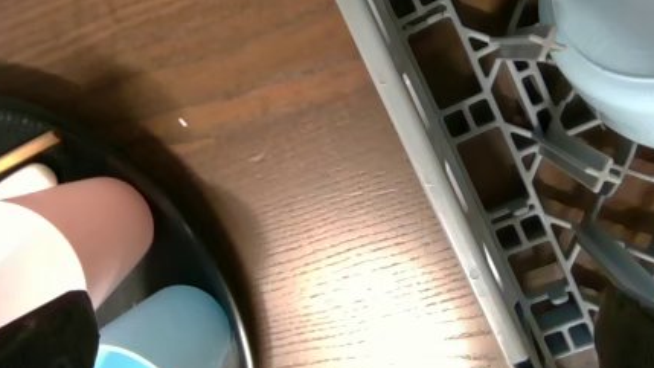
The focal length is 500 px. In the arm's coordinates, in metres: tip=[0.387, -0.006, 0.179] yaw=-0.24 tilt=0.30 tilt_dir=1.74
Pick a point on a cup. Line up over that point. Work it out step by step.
Cup: at (52, 242)
Spot straight below the gripper: (387, 158)
Error right in the picture ≈ -0.150 m
Error up in the picture ≈ -0.028 m
Picture right, in the arm's axes = (cos(yaw), sin(yaw)) = (cos(-0.24), sin(-0.24)) = (0.971, -0.238)
Picture up, in the arm's axes = (-sin(yaw), cos(yaw)) = (0.238, 0.971)
Move = error right × picture right + error up × picture up = -0.150 × (0.971, -0.238) + (-0.028) × (0.238, 0.971) = (-0.152, 0.009) m
Target = tip + move = (0.387, -0.006) + (-0.152, 0.009) = (0.235, 0.003) m
Distance to move = √((-0.152)² + 0.009²) = 0.152 m
Lined up before moving (within 0.02 m)? 0.152 ≥ 0.02, so no
